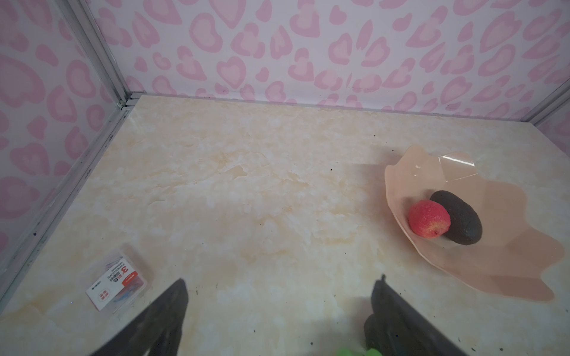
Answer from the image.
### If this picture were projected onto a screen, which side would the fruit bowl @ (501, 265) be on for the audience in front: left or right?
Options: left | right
right

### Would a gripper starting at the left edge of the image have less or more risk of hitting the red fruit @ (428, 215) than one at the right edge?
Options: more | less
less

